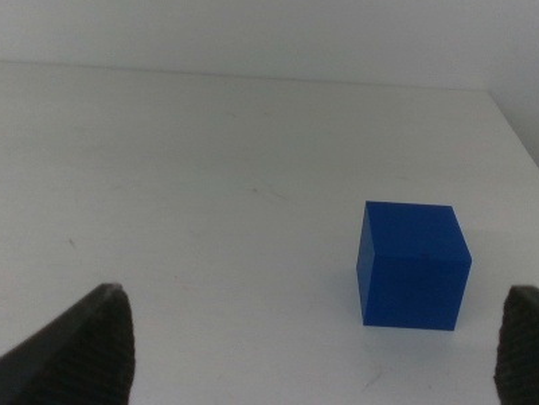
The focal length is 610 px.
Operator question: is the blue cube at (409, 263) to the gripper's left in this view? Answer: No.
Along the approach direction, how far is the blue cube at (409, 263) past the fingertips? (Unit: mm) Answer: 178
